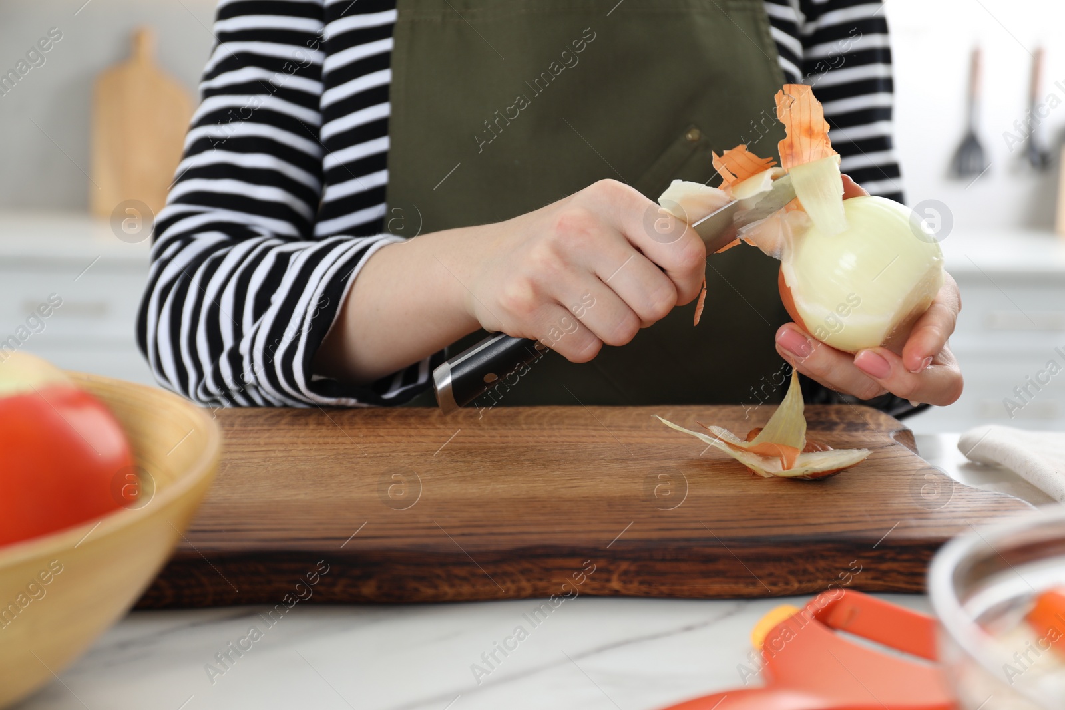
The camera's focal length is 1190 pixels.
The straight-line distance between the onion at (828, 235) and the kitchen knife at (525, 351) is 15 cm.
Measured along its longest side, the onion at (828, 235) is about 10 cm.
Measured from the camera, the kitchen knife at (525, 351) is 55 cm away.
